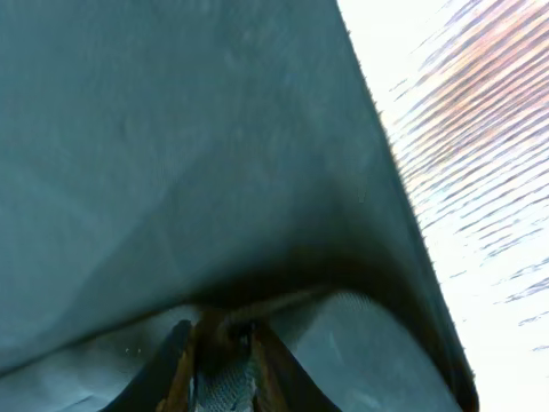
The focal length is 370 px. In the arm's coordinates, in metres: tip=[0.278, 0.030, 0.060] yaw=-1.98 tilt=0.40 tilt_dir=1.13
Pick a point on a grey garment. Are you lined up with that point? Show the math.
Grey garment: pixel (124, 152)
Going straight down, the gripper lands at: (286, 227)
Error right in the picture ≈ -0.080 m
Error up in the picture ≈ 0.022 m
Picture right, in the arm's axes = (cos(yaw), sin(yaw)) = (cos(-1.98), sin(-1.98)) = (-0.398, -0.917)
Picture up, in the arm's axes = (-sin(yaw), cos(yaw)) = (0.917, -0.398)
Move = error right × picture right + error up × picture up = -0.080 × (-0.398, -0.917) + 0.022 × (0.917, -0.398) = (0.052, 0.065) m
Goal = tip + move = (0.278, 0.030) + (0.052, 0.065) = (0.330, 0.095) m
Length of the move = √(0.052² + 0.065²) = 0.083 m
Lined up (within 0.02 m)? 0.083 ≥ 0.02, so no
